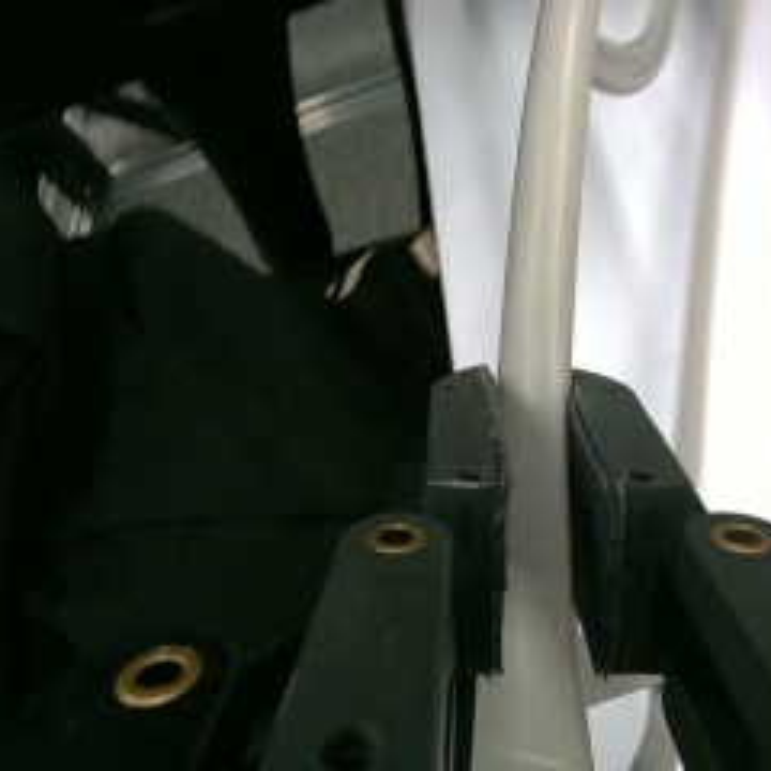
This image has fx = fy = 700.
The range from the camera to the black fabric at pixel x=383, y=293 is 402 mm.
